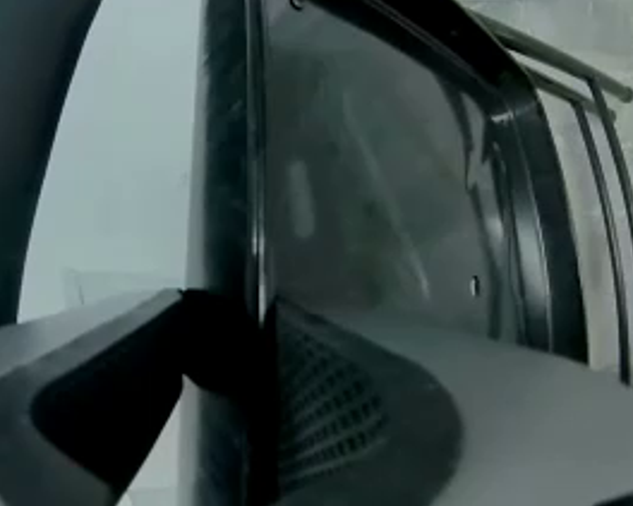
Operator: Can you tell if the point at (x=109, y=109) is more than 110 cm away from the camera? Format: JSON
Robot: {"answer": false}
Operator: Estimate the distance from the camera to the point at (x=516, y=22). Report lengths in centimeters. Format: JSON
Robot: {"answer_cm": 69.1}
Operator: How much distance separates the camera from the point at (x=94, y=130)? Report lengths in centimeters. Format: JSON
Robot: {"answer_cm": 61.3}
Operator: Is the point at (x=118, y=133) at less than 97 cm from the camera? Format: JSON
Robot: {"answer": true}
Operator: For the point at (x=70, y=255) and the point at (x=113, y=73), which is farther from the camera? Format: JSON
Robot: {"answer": "point at (x=70, y=255)"}
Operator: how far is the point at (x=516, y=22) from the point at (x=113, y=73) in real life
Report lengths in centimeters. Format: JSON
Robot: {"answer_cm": 89.1}
